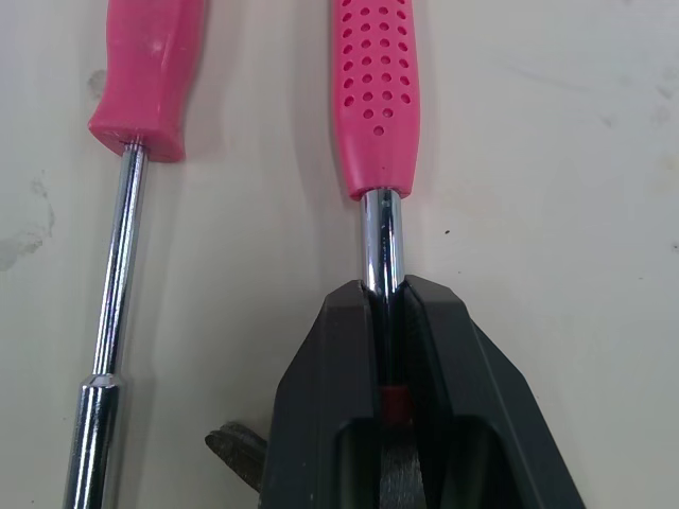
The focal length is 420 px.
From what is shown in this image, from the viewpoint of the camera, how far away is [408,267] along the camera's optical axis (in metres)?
0.103

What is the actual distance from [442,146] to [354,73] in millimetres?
31

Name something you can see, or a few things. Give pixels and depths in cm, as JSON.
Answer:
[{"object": "pink-handled screwdriver", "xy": [149, 73], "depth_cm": 9.7}, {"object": "pink-handled hammer", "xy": [378, 84], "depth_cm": 9.7}]

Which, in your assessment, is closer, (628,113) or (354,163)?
(354,163)

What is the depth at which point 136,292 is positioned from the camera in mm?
97

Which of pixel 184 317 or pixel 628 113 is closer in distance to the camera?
pixel 184 317

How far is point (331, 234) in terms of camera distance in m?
0.104

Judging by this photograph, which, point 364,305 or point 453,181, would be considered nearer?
point 364,305

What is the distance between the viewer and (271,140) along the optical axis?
0.109 m

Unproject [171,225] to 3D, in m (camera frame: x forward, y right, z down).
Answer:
(0.102, -0.042, -0.007)

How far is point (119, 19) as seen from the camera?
0.096 m

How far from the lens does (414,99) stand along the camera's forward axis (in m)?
0.098

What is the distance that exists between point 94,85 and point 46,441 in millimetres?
87

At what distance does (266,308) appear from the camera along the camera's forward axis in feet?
0.320

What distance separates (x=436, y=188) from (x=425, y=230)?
1.2 cm

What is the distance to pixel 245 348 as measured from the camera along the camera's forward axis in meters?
0.095

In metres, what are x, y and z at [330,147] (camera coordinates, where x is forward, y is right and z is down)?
(0.109, -0.003, -0.028)

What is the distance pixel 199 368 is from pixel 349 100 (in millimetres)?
71
